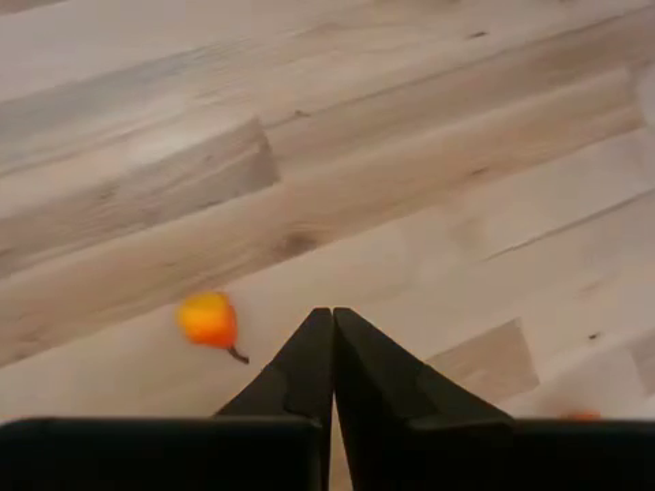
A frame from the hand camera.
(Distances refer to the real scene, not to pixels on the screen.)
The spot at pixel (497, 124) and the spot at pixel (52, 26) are 27.2 cm apart.
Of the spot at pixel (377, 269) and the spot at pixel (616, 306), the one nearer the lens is the spot at pixel (377, 269).
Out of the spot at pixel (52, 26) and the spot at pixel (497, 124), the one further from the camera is the spot at pixel (497, 124).
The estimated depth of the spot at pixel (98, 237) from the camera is 23.2 cm.
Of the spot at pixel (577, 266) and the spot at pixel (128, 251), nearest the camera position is the spot at pixel (128, 251).
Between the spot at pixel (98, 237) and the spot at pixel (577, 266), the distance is 30.3 cm.
